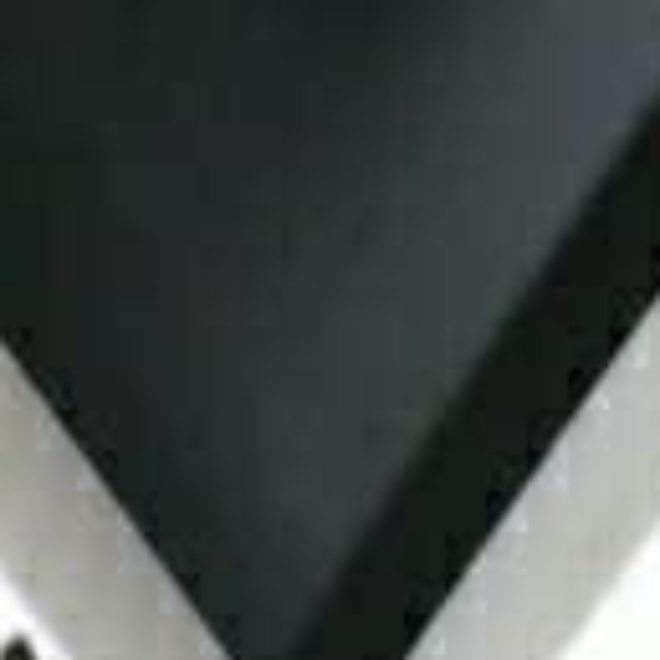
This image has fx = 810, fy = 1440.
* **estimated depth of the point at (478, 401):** 16 cm
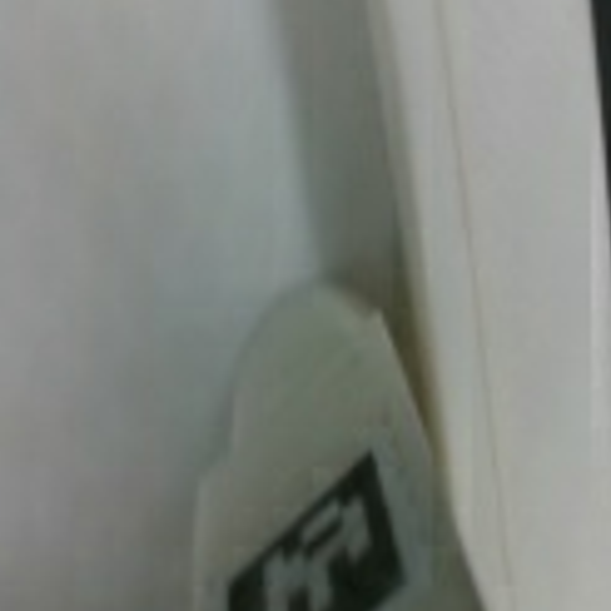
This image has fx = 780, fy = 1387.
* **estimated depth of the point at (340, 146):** 14 cm
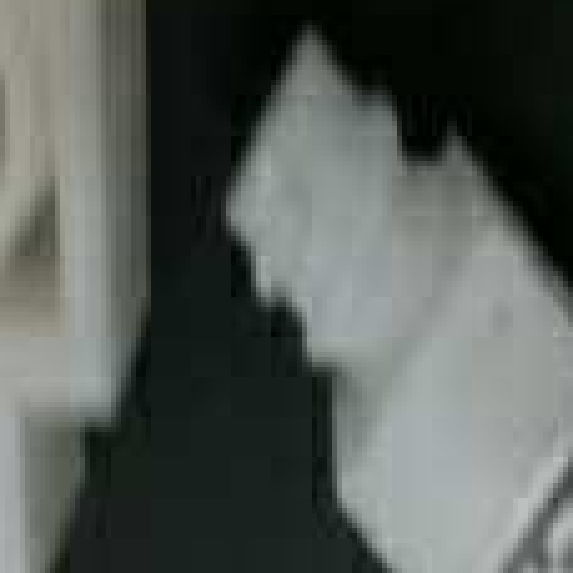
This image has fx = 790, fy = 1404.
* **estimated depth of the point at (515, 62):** 14 cm
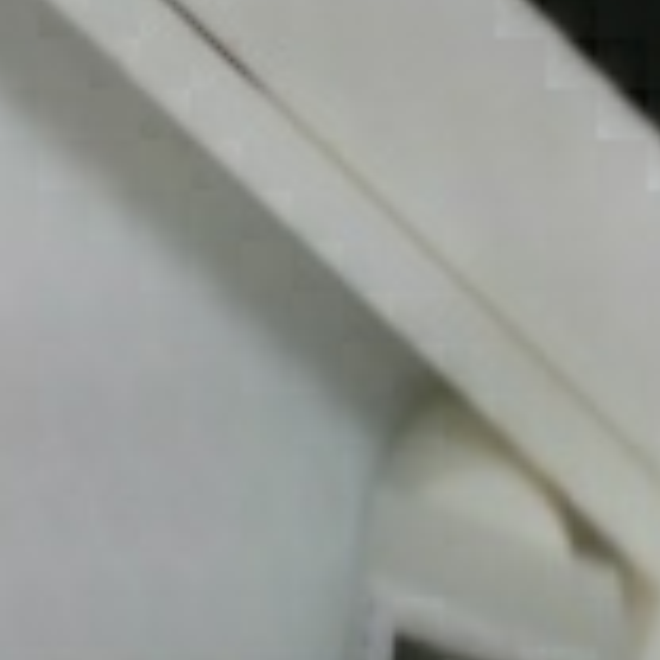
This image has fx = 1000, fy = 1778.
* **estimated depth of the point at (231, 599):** 16 cm
